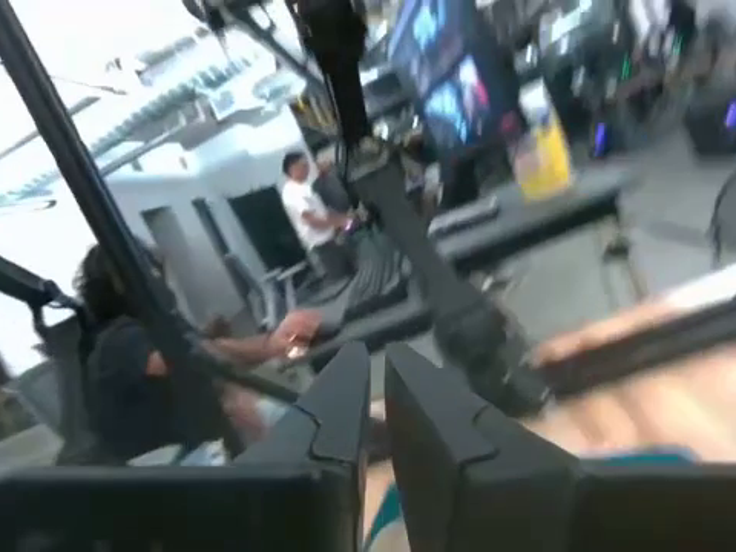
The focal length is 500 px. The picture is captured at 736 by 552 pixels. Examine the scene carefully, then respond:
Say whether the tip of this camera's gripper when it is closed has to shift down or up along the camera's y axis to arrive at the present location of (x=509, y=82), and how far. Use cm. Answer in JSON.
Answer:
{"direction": "up", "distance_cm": 35.1}

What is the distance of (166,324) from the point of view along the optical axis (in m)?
0.64

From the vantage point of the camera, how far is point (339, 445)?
62mm

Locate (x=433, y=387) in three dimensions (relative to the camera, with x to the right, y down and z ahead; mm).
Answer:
(11, 18, 83)

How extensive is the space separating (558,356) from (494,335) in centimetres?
14.5

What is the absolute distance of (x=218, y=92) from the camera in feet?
15.11

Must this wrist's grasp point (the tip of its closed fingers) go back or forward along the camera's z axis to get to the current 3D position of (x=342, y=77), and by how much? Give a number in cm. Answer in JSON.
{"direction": "forward", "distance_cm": 48.3}

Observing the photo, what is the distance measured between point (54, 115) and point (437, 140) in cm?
94.4

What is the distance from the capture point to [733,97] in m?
4.42

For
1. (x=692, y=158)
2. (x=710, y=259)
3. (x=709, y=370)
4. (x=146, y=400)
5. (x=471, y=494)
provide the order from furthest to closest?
(x=692, y=158) → (x=710, y=259) → (x=146, y=400) → (x=709, y=370) → (x=471, y=494)

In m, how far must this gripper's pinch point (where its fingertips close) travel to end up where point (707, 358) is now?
0.61

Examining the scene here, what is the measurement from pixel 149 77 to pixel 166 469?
5.24 meters

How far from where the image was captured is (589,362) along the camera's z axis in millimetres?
655

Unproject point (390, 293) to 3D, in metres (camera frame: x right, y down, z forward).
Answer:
(0.046, 0.039, 1.104)

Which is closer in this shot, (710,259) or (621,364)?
(621,364)

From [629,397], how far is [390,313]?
0.53 meters

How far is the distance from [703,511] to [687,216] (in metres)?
4.23

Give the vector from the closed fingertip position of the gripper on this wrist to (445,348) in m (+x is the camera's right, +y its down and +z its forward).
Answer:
(0.093, 0.071, 0.517)

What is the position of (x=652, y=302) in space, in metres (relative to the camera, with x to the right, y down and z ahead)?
(0.413, 0.039, 0.754)

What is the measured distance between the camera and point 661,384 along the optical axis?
0.57 m

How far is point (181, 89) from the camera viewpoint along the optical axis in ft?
14.95

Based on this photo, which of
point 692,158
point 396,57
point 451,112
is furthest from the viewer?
point 692,158

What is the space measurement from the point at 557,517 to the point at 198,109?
5129mm

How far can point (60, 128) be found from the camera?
1.952 ft

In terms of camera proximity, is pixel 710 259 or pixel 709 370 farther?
pixel 710 259

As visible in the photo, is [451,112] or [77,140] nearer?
[77,140]

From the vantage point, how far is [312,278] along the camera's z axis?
4.01 metres
